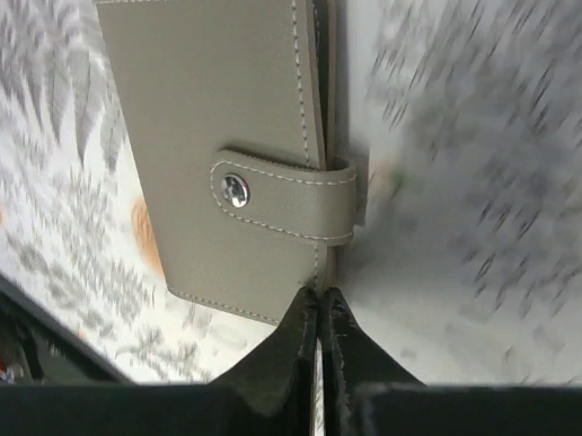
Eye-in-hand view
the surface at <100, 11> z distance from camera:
14.5 centimeters.
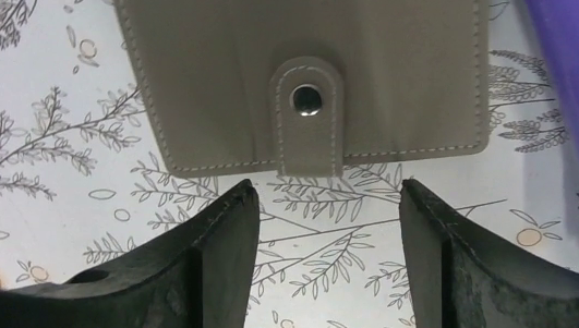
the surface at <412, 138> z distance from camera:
14.1 centimeters.
